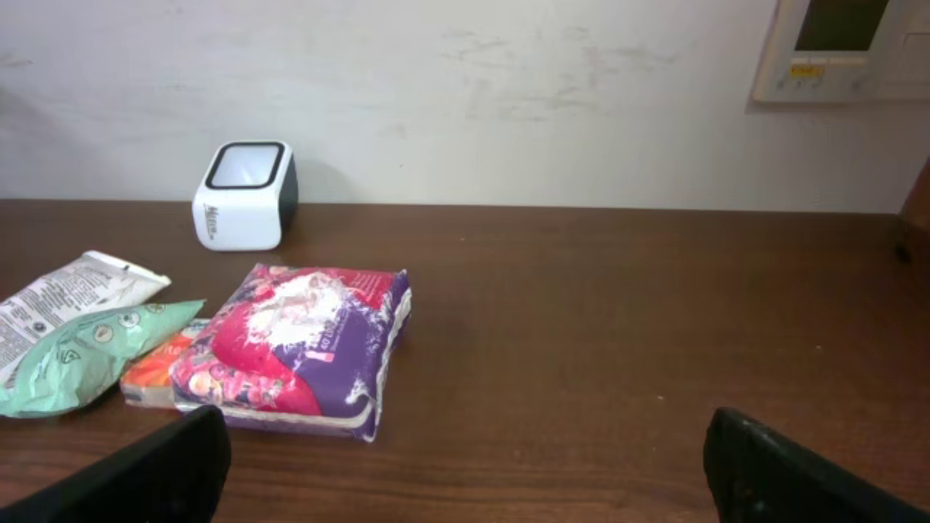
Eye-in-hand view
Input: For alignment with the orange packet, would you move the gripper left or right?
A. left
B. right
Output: A
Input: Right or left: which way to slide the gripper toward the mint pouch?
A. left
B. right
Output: A
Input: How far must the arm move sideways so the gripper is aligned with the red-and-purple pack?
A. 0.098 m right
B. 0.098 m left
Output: B
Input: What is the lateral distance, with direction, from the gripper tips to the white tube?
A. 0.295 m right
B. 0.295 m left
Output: B
